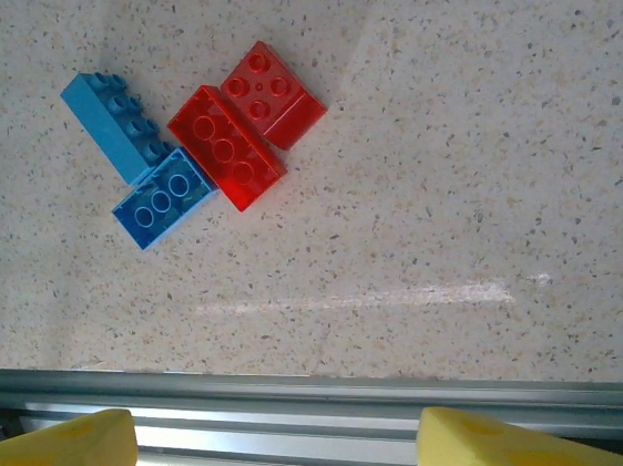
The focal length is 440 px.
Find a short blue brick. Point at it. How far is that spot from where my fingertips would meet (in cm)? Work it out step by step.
Where the fingertips would meet: pixel (276, 431), depth ≈ 9.3 cm
Short blue brick: pixel (94, 96), depth ≈ 23.6 cm
Ahead = object depth - fingertip depth = 23.6 - 9.3 = 14.3 cm
Right of the fingertips ≈ -9.7 cm
Down from the fingertips ≈ -13.0 cm
Total distance = √(ahead² + right² + down²) = √(14.3² + (-9.7)² + (-13.0)²) = 21.6 cm
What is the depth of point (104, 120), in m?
0.240
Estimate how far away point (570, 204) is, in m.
0.220
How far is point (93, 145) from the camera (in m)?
0.282
